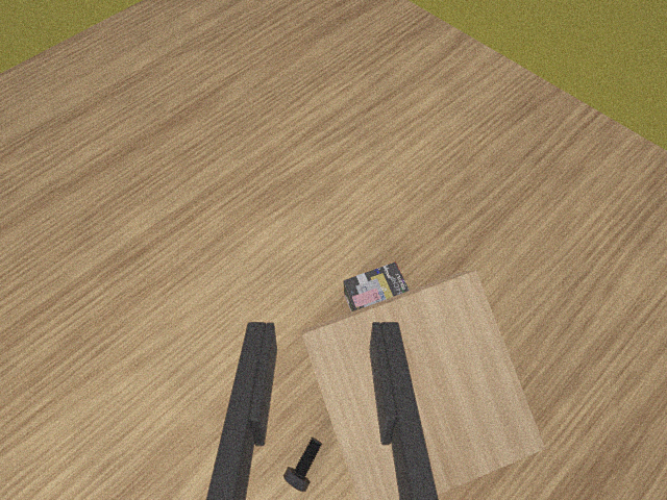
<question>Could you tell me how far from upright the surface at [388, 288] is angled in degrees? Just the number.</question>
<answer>90</answer>
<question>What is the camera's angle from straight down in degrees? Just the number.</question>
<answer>25</answer>
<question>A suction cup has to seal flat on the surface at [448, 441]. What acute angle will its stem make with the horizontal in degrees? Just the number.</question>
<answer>71</answer>
